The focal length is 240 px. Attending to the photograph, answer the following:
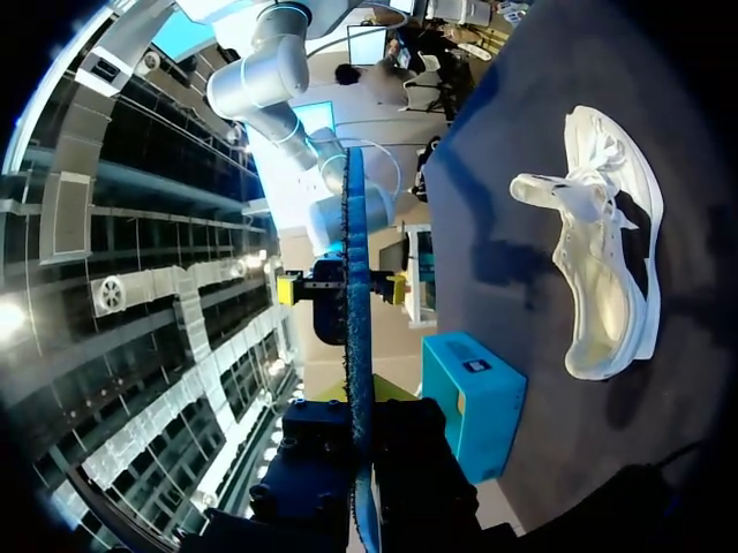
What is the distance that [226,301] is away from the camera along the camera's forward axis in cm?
559.4

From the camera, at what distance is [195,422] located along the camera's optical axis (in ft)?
11.854

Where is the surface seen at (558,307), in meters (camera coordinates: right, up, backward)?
(0.302, -0.039, -0.294)

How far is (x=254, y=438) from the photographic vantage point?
5.054 m

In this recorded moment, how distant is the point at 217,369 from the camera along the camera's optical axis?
444.3 cm

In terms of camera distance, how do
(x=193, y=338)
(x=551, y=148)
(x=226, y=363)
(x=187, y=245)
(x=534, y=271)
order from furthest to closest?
(x=226, y=363)
(x=187, y=245)
(x=193, y=338)
(x=534, y=271)
(x=551, y=148)

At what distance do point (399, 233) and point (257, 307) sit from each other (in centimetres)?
601.2

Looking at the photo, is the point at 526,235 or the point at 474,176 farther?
the point at 474,176

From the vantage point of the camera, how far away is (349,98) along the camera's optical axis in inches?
66.58

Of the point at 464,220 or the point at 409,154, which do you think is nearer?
the point at 464,220

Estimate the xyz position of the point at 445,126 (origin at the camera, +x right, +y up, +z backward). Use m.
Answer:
(0.732, 1.445, -1.831)

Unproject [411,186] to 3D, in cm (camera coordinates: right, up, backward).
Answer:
(40.9, 88.5, -209.0)

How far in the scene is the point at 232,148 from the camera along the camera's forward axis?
5.424 m

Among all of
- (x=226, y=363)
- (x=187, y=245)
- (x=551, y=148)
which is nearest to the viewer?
(x=551, y=148)

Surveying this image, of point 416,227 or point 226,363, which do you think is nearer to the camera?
point 416,227

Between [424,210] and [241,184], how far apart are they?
6179 millimetres

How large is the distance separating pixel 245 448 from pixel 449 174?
6926 millimetres

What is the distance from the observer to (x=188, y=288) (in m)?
4.014

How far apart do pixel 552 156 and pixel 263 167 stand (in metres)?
1.877

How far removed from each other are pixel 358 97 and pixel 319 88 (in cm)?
40.6

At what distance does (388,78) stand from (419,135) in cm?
61.9

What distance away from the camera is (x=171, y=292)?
3.562 metres

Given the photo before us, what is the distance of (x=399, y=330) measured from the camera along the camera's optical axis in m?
2.647
